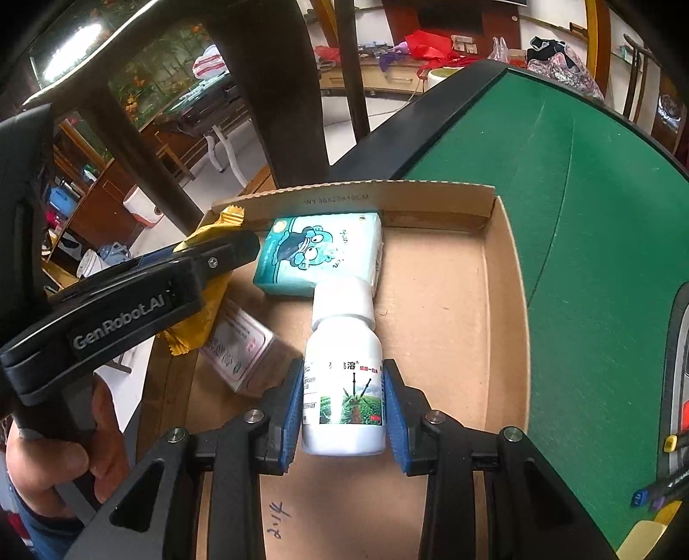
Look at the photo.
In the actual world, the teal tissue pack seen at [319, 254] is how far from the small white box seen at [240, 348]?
roughly 7.1 centimeters
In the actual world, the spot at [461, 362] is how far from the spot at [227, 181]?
roughly 206.7 centimeters
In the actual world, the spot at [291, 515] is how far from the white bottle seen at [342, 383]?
roughly 10.7 centimeters
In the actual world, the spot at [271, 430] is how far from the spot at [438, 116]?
roughly 32.8 centimeters
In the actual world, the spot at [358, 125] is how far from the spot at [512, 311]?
roughly 47.8 centimeters
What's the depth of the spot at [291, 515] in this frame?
roughly 11.9 centimeters
